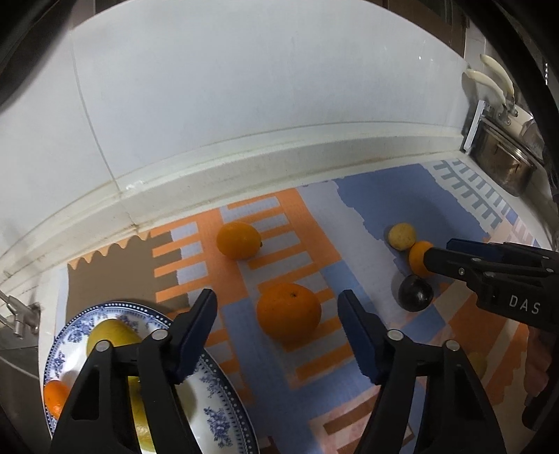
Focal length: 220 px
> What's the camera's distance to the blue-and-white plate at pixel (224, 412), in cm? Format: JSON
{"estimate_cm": 9.6}
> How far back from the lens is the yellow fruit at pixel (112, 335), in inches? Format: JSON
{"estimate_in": 3.7}
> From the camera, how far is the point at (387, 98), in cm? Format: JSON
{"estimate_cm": 23.5}
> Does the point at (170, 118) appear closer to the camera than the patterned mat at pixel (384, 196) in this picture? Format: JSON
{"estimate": true}
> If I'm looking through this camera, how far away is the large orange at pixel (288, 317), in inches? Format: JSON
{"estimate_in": 4.8}
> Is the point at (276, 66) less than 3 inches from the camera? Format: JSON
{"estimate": false}
